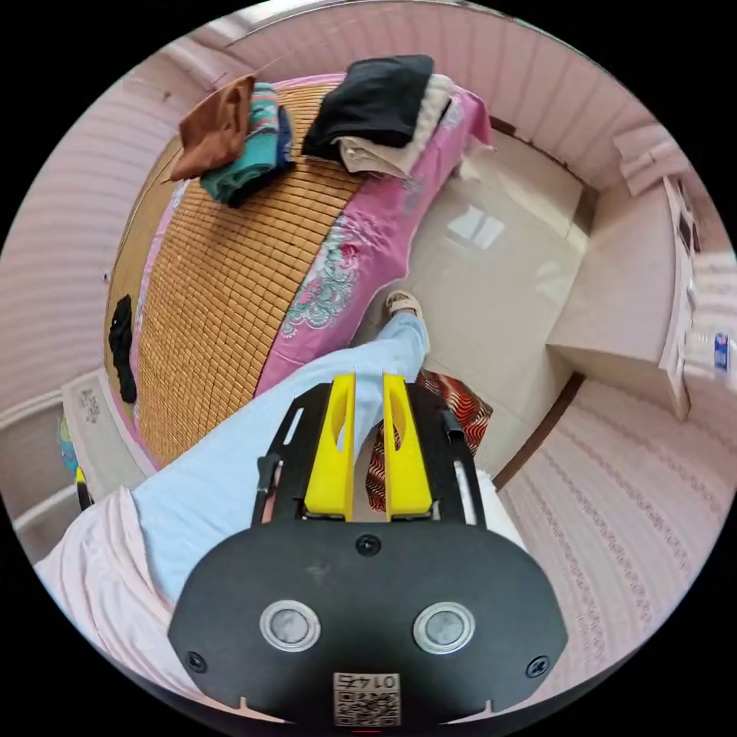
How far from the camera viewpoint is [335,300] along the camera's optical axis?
1.643 feet

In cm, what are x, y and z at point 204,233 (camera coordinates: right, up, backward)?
(-57.7, 49.5, -52.7)

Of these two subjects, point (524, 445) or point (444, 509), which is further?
point (524, 445)

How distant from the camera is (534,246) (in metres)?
0.793

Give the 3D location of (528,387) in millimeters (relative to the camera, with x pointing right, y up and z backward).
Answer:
(813, -63, -918)

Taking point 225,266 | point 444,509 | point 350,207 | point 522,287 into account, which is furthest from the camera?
point 522,287

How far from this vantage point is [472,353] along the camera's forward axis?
37.46 inches

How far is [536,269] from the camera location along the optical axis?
0.816 metres

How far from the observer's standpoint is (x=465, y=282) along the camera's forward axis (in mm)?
900

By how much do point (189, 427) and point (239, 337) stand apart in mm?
530

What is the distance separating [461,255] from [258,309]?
91.4 cm

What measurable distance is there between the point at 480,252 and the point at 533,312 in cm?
39.4

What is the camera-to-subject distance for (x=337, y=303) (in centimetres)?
50.7

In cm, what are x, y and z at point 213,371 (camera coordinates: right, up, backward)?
(-50.9, 0.9, -60.3)

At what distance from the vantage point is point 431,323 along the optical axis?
0.959 metres

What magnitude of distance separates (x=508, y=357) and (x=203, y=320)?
50.51 inches

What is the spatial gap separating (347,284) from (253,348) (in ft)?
1.012

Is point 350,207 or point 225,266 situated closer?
point 350,207

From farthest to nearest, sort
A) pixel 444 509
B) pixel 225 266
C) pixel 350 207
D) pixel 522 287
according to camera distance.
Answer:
pixel 522 287, pixel 225 266, pixel 350 207, pixel 444 509

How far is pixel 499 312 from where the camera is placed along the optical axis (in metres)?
0.893

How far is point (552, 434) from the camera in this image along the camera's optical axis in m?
0.804

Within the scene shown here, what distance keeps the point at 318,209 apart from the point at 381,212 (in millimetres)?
156

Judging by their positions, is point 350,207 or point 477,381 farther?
point 477,381
